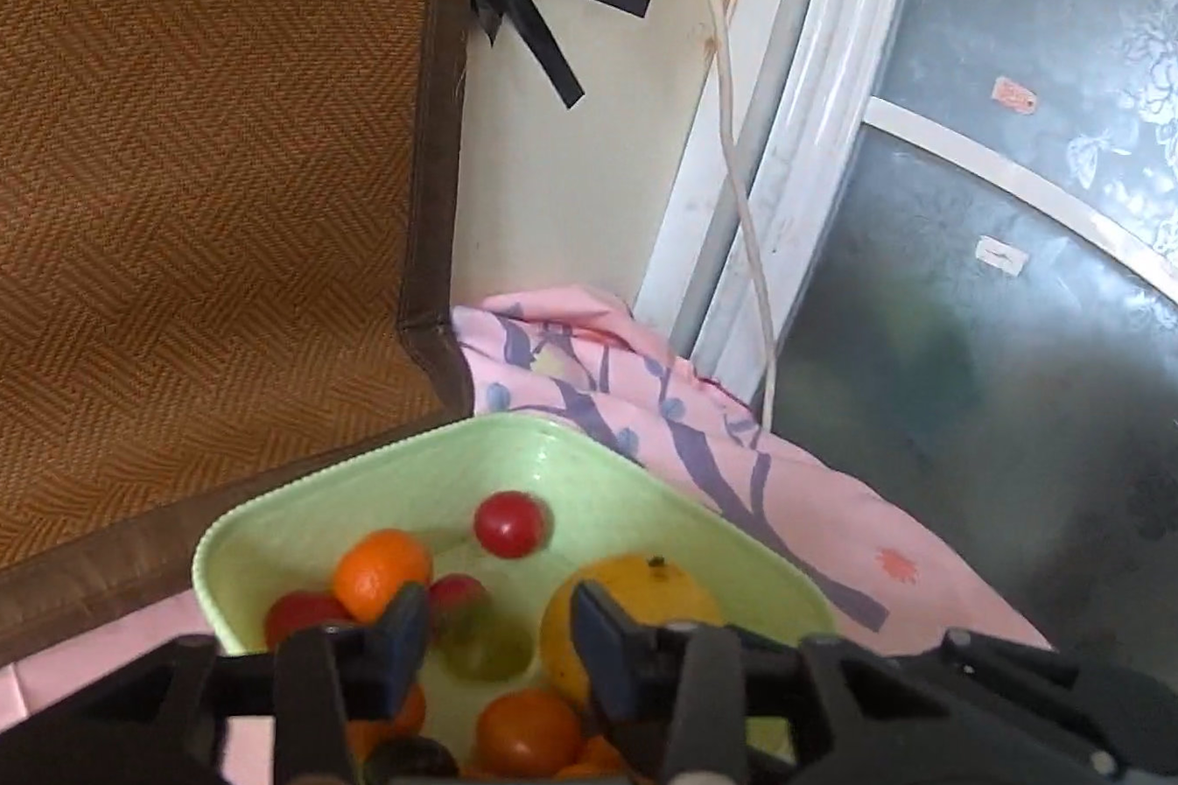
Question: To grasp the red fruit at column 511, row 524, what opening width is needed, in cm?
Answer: Roughly 3.0 centimetres.

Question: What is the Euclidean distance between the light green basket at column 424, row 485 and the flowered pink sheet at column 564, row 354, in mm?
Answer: Roughly 197 millimetres.

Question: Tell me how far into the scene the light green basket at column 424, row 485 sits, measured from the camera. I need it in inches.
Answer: It's 10.3 inches away.

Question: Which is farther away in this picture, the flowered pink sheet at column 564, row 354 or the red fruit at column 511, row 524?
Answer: Looks like the flowered pink sheet.

